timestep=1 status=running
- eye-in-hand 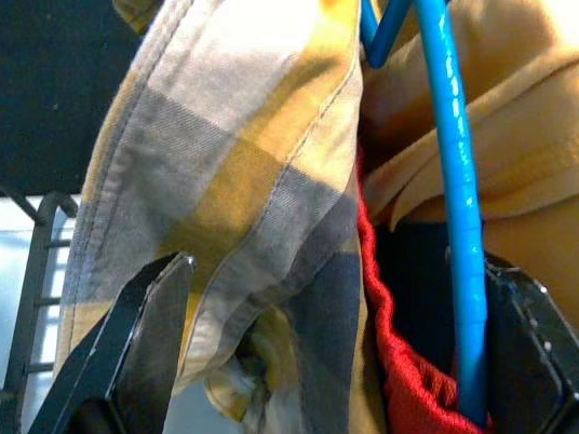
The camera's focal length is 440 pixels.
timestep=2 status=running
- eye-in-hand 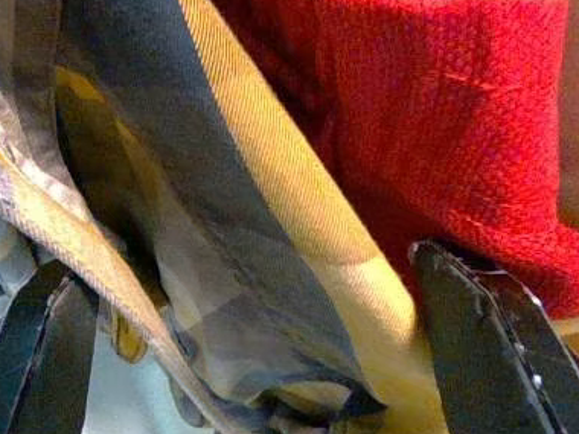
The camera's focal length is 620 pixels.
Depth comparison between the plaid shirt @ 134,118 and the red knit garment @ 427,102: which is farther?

the plaid shirt

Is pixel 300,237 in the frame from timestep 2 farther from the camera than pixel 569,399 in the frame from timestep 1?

yes

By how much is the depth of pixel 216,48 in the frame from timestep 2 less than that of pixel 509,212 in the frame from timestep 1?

2.0 cm

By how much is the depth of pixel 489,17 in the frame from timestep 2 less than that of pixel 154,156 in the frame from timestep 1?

2.6 cm

